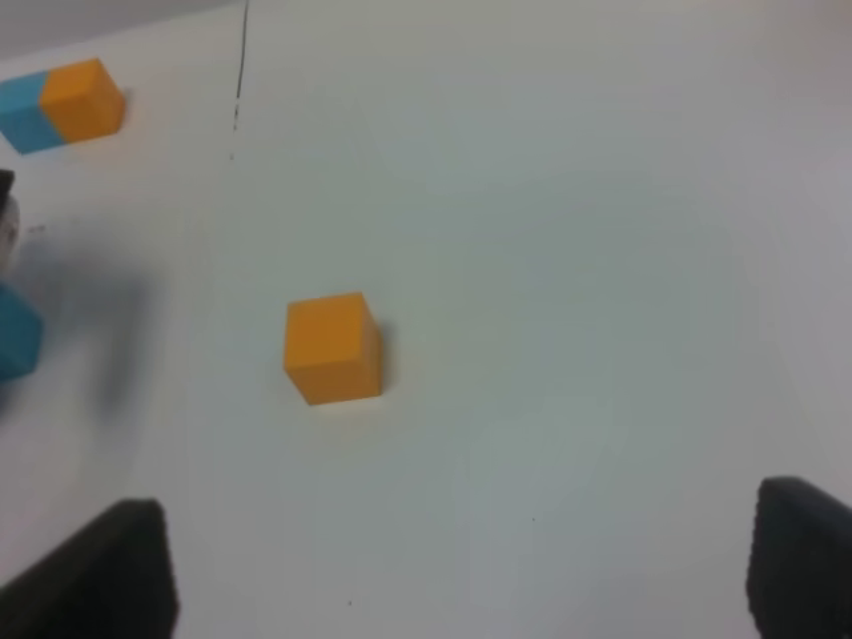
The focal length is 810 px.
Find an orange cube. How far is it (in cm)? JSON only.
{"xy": [333, 338], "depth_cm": 34.9}
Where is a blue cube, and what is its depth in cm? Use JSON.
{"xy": [21, 326], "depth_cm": 41.2}
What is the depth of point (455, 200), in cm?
43.6
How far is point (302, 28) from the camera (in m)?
0.558
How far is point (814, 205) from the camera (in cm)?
39.6
